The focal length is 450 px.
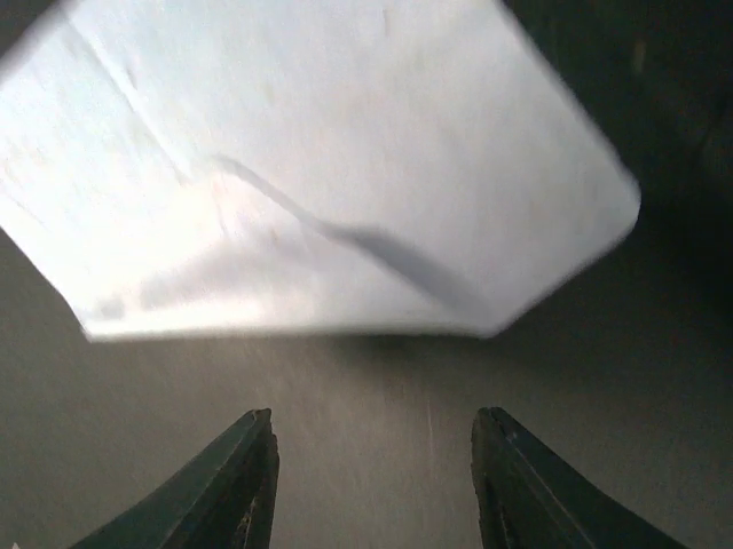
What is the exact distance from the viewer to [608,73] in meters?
0.086

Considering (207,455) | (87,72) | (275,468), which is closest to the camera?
(207,455)

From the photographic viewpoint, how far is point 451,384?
0.125m

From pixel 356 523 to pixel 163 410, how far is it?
6.9 centimetres

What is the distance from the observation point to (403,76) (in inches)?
4.34

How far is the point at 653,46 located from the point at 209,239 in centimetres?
10.9

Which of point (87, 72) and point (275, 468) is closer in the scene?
point (275, 468)

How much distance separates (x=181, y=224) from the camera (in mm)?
124

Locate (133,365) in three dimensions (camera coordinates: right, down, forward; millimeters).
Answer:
(-69, 27, 134)

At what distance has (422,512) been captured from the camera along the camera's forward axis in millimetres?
134

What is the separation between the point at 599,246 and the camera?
113mm

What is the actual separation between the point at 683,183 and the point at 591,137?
0.026 m

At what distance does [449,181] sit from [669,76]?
49mm

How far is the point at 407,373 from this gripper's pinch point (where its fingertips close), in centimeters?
3.2

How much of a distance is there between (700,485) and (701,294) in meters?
0.055

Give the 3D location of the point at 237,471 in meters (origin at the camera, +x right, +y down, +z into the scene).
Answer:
(-0.019, 0.030, 0.069)

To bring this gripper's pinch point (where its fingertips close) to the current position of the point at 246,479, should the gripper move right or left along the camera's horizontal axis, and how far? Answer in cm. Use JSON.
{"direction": "left", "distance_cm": 2.2}

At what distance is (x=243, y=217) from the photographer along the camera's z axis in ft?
0.399

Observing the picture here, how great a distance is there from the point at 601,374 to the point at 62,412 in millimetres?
162

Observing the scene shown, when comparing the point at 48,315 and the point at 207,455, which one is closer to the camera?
the point at 207,455

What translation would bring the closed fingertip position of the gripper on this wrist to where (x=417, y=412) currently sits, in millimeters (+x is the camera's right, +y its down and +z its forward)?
(13, 6, 32)

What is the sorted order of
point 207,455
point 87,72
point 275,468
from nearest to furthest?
1. point 207,455
2. point 275,468
3. point 87,72

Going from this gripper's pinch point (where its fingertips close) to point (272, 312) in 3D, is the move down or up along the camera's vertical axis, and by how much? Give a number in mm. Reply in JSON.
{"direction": "up", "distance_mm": 23}

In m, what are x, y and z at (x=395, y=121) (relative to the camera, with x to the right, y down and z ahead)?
(0.009, -0.039, 0.113)

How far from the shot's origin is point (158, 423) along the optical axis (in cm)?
13.8

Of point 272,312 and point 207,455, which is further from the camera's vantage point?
point 272,312

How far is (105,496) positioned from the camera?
0.477ft
